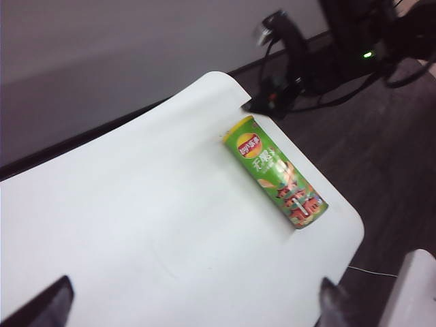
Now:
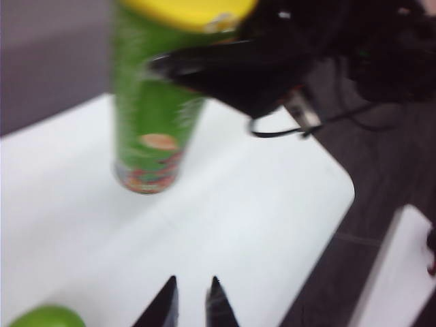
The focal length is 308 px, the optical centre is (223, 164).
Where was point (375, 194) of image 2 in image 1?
[388, 221]
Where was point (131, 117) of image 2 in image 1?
moved
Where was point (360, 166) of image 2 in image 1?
[373, 191]
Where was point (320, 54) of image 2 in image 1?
moved
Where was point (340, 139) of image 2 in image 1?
[351, 163]
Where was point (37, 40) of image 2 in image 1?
[47, 75]
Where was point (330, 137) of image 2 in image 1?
[341, 161]
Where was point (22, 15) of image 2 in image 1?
[32, 52]
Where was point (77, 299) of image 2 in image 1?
out of view
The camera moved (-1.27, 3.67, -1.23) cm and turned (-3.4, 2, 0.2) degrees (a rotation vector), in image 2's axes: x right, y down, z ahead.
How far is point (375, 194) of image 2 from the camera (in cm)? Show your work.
Same point in image 1: (388, 221)
Lens distortion: small
With the camera's turn undone = (388, 221) rotated by (3.4, -2, -0.2) degrees = (373, 201)
Parallax in y = 201 - 194 = 7 px, too small to triangulate
Estimated depth ≈ 178.8 cm
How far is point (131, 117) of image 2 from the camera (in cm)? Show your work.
Same point in image 1: it moved, so can't triangulate
Estimated depth ≈ 21.9 cm
